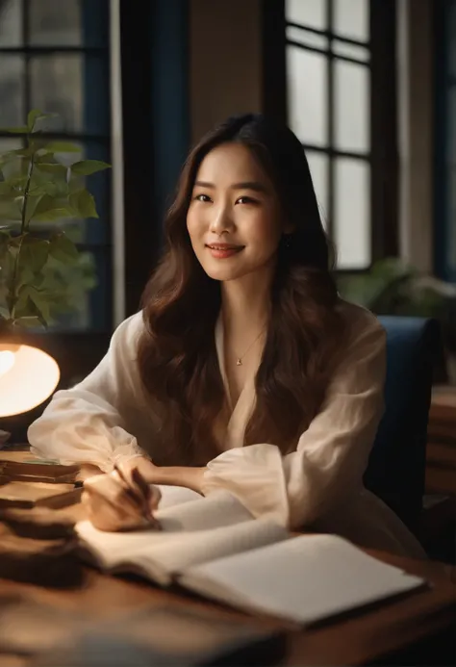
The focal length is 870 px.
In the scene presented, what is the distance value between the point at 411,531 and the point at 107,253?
1.41 m

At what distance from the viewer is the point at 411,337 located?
1.95 meters

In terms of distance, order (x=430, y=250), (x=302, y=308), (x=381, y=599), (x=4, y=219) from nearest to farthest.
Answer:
(x=381, y=599) < (x=302, y=308) < (x=4, y=219) < (x=430, y=250)

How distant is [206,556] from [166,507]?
17 centimetres

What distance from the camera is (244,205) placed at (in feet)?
5.21

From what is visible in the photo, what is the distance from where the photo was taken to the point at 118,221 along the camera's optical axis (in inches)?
110

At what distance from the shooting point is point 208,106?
2.78 metres

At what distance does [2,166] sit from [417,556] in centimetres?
118

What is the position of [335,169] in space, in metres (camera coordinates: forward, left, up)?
(3.67, -0.45, 0.69)

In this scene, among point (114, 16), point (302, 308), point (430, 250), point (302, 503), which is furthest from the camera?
point (430, 250)

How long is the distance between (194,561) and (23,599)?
21cm

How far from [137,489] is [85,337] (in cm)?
160

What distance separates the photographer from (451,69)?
13.3 ft

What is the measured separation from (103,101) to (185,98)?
0.28 meters

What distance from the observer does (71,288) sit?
2.70 metres

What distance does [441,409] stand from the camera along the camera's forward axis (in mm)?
2729

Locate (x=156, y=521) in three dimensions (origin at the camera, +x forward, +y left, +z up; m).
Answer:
(1.19, 0.10, -0.26)

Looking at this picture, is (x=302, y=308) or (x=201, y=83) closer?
(x=302, y=308)

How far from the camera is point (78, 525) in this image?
48.1 inches

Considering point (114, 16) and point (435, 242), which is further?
point (435, 242)

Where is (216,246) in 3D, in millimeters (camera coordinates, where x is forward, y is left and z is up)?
(1590, 20, 159)

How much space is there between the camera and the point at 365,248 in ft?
12.8

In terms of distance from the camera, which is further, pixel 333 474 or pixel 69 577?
pixel 333 474
